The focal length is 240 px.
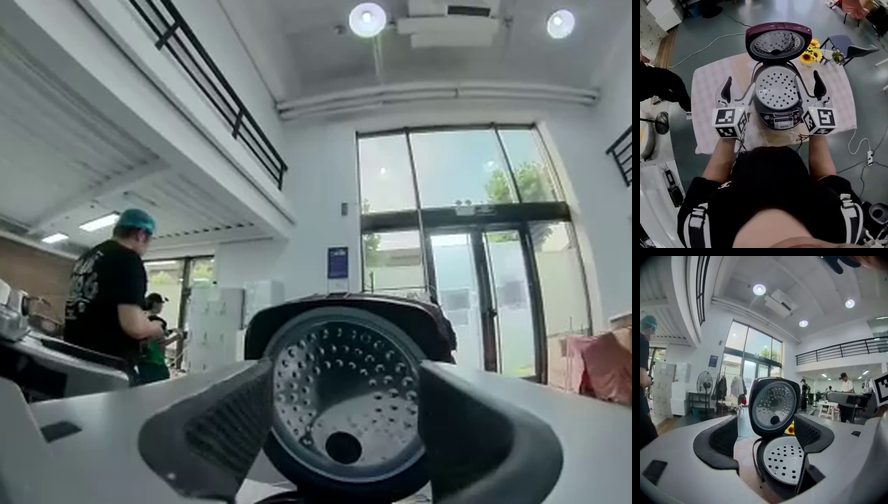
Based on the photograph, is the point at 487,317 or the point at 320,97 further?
the point at 320,97

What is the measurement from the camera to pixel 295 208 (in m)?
3.710

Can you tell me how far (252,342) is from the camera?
31.2 centimetres

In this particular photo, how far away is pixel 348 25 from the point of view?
3040 millimetres

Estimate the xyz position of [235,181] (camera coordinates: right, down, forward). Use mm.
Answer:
(-821, -711, 2348)

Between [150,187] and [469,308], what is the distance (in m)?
4.407

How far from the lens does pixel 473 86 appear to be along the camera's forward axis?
297.2cm

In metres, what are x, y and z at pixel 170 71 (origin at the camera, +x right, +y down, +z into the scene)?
(-1.079, -1.278, 1.364)

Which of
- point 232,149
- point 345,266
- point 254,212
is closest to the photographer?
point 232,149

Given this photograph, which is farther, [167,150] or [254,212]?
[254,212]

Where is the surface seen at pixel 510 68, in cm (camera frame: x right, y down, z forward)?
(366.0, -359.0, 303.3)

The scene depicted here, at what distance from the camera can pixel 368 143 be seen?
3.952 metres

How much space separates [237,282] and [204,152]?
87.17 inches

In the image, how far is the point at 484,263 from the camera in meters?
2.928

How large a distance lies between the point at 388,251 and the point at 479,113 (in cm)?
303.4

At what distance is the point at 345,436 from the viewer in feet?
0.851

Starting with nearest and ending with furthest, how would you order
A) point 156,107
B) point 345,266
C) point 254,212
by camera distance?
1. point 156,107
2. point 254,212
3. point 345,266

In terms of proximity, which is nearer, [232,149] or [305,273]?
[232,149]

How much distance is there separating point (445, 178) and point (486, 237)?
1146mm

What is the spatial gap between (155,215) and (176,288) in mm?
1581

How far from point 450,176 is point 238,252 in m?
3.615

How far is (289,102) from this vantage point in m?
3.770

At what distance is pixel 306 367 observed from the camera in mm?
295
